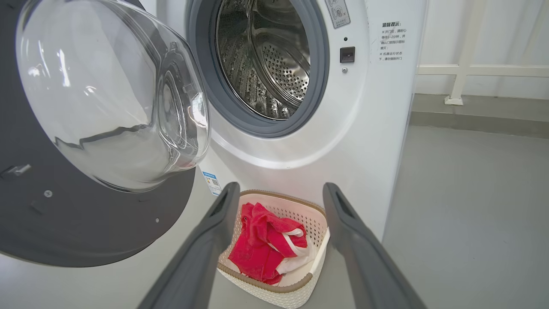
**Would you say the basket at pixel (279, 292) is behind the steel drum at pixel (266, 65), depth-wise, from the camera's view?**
no

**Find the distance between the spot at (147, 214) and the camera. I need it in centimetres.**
32.0 centimetres

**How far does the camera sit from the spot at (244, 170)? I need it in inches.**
23.7 inches

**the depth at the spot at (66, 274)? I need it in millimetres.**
628 millimetres

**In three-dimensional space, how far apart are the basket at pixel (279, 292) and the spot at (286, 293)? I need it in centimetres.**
2.4 centimetres

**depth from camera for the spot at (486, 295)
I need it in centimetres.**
40.0 centimetres

